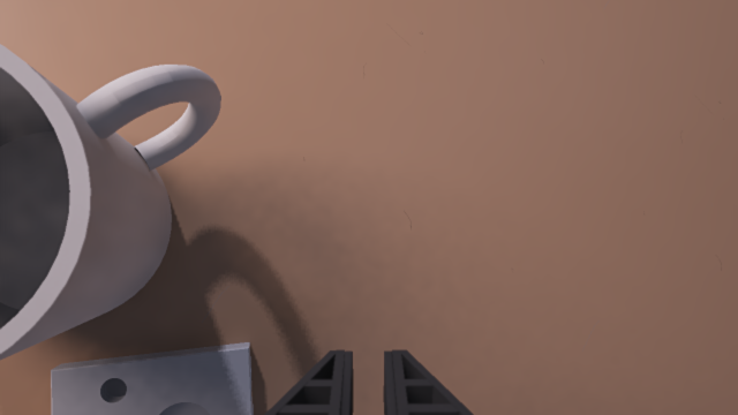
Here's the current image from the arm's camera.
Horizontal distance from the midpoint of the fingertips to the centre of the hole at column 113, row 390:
8.2cm
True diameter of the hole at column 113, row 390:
0.9cm
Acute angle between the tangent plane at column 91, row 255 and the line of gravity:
0°
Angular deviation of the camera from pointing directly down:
14°
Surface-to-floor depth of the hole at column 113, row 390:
0.7cm
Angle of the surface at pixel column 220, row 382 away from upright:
90°
